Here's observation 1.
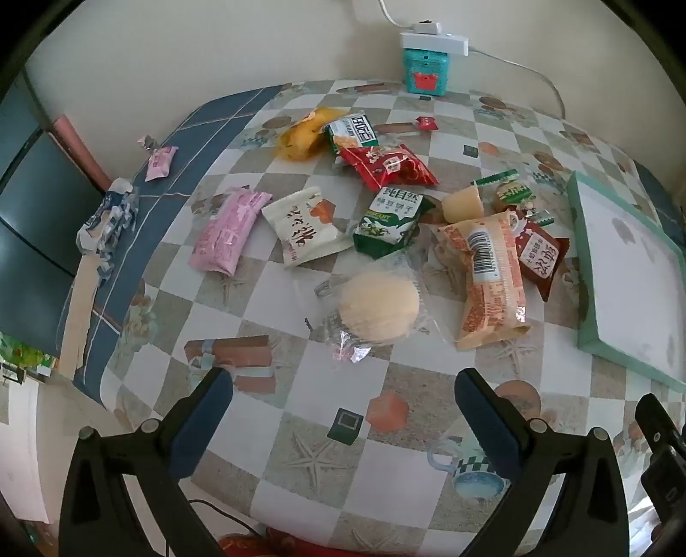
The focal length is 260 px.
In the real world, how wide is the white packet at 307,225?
6.2cm
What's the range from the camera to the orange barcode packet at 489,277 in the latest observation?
18.4cm
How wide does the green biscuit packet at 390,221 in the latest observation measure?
5.2cm
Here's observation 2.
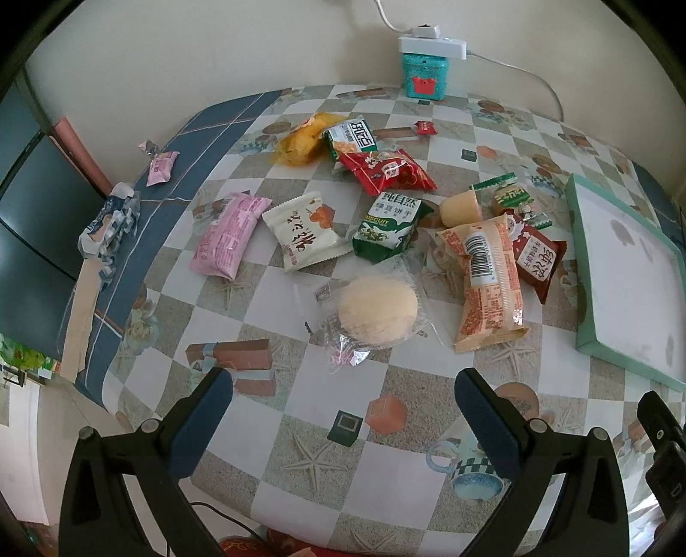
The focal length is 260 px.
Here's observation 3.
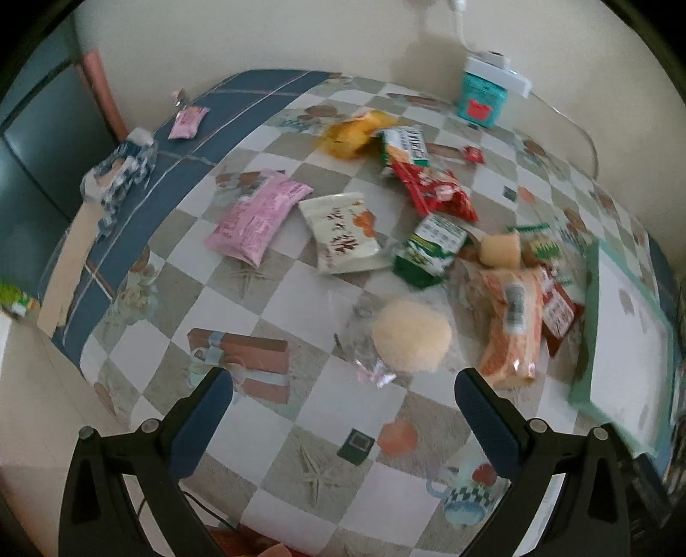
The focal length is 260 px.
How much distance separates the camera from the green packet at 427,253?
23.1cm
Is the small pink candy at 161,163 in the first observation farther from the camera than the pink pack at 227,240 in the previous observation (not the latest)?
yes
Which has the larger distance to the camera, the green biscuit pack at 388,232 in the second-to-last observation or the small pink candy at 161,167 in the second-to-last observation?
the small pink candy
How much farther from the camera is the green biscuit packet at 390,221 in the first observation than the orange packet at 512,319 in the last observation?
5.1cm
